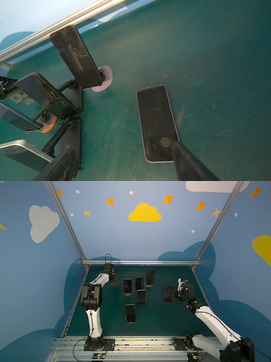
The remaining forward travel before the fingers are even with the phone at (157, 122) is 126 mm.
